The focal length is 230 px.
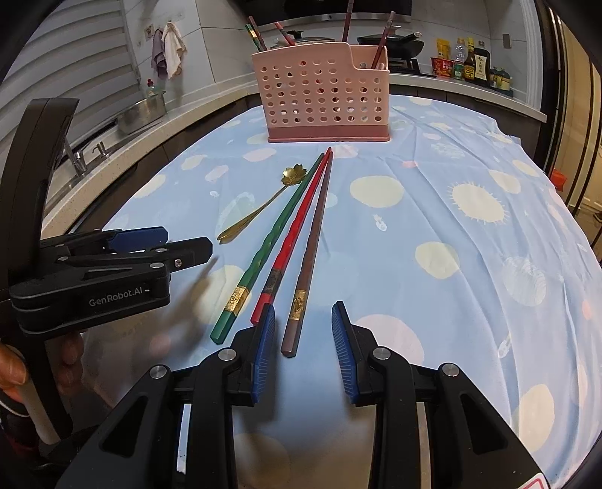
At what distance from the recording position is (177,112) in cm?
61.3

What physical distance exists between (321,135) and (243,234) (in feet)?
0.677

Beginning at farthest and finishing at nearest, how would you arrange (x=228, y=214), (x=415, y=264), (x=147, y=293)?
(x=228, y=214) > (x=415, y=264) > (x=147, y=293)

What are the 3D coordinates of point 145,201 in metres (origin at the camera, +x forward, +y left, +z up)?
(0.277, 0.227, 0.074)

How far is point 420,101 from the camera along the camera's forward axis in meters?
0.441

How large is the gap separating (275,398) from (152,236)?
0.540 feet

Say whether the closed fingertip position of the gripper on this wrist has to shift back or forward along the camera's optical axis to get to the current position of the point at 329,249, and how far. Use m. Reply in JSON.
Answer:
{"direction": "forward", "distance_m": 0.034}

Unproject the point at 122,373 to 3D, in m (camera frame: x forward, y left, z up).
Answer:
(0.111, 0.127, -0.085)

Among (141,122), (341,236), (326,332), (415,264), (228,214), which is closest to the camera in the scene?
(326,332)

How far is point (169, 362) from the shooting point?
11.7 centimetres

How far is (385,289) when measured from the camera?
0.135 metres

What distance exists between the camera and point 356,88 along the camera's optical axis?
0.243 m

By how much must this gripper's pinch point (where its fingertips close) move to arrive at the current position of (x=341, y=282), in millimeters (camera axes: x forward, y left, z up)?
(15, -23, 18)

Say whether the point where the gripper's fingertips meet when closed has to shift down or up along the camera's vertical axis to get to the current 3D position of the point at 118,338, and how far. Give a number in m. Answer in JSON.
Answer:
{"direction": "down", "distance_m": 0.030}

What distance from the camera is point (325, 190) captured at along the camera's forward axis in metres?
0.215

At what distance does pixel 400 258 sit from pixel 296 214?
0.091 metres

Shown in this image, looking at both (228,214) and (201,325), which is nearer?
(201,325)

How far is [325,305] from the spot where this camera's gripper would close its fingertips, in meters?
0.015

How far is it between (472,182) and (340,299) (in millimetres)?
207

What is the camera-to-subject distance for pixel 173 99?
0.830 metres

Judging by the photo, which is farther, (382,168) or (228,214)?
(382,168)

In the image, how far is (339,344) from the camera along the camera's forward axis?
0.100 metres

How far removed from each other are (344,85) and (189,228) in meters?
0.256

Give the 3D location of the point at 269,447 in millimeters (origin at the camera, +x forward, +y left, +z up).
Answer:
(82, 16, -93)

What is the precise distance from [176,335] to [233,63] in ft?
4.113

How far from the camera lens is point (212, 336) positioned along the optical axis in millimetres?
125

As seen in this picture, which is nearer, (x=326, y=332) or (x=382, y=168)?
(x=326, y=332)
